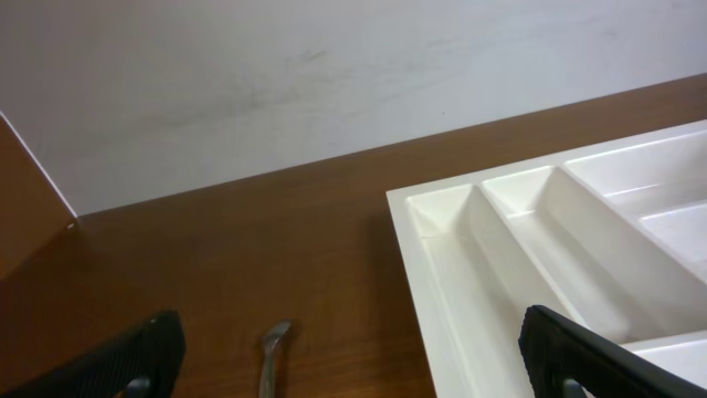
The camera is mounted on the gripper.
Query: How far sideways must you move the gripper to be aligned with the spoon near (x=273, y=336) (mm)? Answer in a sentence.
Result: Seen from the wrist camera, the spoon near (x=273, y=336) is offset from the fingertips by 71 millimeters to the left.
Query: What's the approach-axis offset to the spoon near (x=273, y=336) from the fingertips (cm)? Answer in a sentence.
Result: The gripper's remaining advance to be level with the spoon near (x=273, y=336) is 15.8 centimeters.
